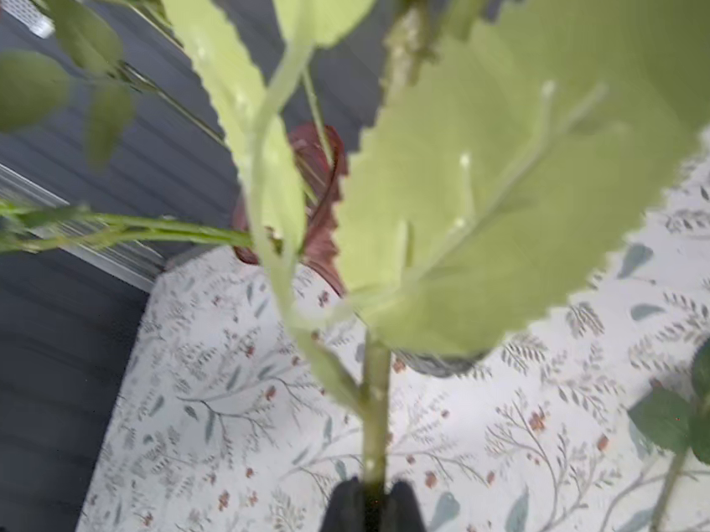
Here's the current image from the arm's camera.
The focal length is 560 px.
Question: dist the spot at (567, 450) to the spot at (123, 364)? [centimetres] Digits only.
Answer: 74.5

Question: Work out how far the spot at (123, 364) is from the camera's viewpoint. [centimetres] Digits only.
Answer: 93.7

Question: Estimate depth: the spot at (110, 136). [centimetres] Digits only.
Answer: 37.6

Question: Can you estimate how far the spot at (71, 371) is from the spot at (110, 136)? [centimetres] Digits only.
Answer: 59.6

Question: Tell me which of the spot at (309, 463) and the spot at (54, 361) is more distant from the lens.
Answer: spot at (54, 361)

